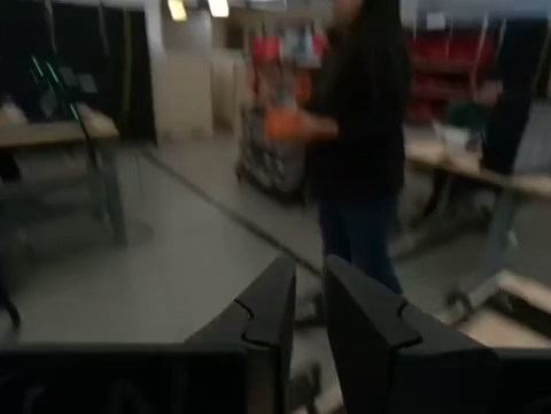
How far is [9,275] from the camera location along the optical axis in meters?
2.22

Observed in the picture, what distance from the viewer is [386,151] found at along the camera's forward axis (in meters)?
1.13

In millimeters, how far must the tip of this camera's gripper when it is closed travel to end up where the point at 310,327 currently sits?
1957

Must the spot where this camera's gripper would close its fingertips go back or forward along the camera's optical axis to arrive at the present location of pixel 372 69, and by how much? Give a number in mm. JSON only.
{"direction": "forward", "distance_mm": 923}

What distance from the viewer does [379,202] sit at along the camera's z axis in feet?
3.93

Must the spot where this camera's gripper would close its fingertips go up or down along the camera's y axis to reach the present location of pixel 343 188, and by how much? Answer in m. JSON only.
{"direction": "up", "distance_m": 0.082}

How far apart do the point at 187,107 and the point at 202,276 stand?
9.551 ft

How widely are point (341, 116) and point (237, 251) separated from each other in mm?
1650

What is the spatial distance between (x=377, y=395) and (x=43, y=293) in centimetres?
245.8

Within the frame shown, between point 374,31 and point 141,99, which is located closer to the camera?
point 374,31

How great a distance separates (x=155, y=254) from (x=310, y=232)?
114.5 cm

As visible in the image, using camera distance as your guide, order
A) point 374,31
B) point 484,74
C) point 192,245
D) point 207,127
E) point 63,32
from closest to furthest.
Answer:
1. point 374,31
2. point 192,245
3. point 63,32
4. point 484,74
5. point 207,127

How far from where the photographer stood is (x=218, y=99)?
15.741 feet

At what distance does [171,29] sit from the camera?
4.25 m

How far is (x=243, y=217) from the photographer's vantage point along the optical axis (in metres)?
3.07

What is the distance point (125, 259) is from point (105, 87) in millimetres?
2071

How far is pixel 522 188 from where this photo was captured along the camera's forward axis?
1699mm

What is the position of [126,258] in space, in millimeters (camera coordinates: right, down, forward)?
(-984, 338, 2455)

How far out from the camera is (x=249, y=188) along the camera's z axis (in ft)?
12.04

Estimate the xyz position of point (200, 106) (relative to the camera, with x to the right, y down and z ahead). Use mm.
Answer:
(-948, -1265, 4693)

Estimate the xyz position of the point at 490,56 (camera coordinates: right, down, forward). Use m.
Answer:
(2.265, -1.578, 3.877)

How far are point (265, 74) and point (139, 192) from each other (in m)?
1.57

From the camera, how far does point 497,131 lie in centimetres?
179.9

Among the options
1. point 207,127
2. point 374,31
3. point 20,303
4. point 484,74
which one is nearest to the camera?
point 374,31

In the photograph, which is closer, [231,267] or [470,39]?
[231,267]

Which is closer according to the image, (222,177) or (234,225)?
(234,225)

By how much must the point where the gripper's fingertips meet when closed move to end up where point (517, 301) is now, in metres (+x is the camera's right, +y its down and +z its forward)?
(0.487, 0.175, 0.646)
